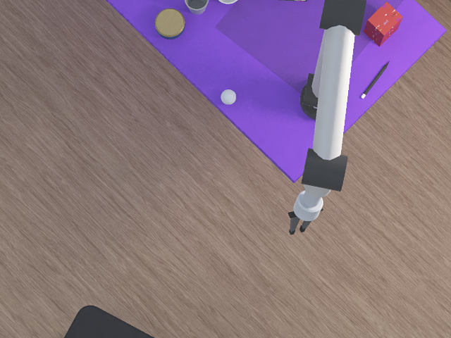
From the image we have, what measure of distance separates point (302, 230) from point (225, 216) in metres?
1.096

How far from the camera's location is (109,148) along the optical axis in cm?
452.4

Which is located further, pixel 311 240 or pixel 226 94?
pixel 311 240

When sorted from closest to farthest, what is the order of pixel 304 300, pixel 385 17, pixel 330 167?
1. pixel 330 167
2. pixel 385 17
3. pixel 304 300

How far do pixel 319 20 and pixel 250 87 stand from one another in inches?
10.95

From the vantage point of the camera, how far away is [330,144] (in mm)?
3146

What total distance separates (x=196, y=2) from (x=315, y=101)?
476 millimetres

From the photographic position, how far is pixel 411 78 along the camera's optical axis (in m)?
4.562

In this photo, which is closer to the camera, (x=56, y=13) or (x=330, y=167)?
(x=330, y=167)

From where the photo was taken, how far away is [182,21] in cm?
375.7

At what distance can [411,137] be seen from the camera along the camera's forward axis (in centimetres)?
452.5

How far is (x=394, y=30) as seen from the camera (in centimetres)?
375.2

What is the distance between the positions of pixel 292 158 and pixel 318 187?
21.10 inches

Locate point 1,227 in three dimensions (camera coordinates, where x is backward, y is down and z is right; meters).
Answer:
(-4.478, 0.196, -0.756)

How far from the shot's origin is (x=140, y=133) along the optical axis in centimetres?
453.3

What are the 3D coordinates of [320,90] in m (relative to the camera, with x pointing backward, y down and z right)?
(-3.152, -0.186, 0.226)

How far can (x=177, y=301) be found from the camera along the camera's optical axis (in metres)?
4.430
